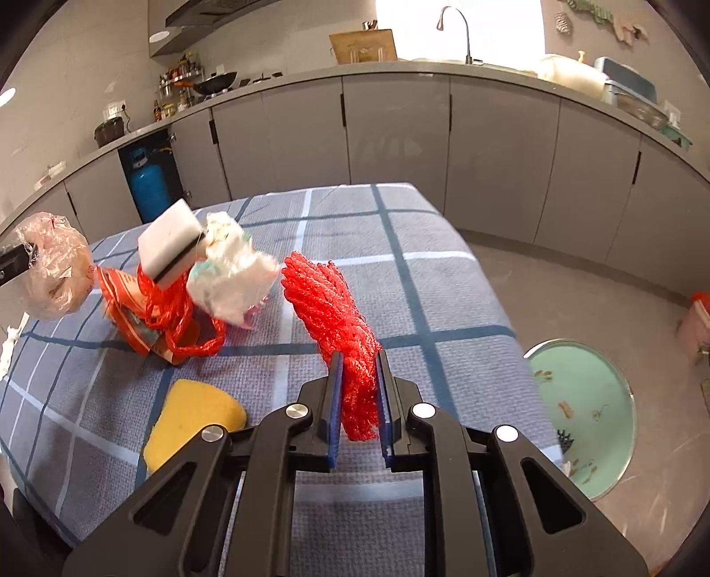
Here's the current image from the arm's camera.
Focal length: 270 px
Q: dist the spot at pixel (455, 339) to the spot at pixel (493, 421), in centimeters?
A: The distance is about 7.0 cm.
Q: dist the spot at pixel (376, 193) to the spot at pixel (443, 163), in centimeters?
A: The distance is about 73.4 cm.
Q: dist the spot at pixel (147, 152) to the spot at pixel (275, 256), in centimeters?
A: The distance is about 192.4 cm.
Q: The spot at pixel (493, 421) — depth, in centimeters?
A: Close to 13.8 cm.
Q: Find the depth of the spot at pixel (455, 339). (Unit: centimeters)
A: It's about 19.2 cm away.
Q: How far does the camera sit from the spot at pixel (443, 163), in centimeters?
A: Around 96.1 cm.
